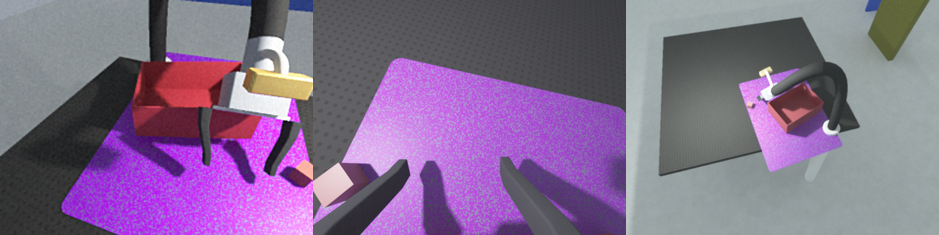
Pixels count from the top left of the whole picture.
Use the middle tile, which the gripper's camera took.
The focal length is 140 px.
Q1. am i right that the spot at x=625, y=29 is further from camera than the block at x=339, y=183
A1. yes

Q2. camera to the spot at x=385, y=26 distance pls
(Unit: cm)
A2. I'd say 25.1 cm.

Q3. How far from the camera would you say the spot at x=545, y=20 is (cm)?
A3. About 30.1 cm from the camera.

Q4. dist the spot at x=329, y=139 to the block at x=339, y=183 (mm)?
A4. They're about 78 mm apart.

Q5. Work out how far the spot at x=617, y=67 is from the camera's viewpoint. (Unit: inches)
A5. The camera is 10.8 in from the spot at x=617, y=67.

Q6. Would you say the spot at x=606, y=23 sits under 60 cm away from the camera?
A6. yes

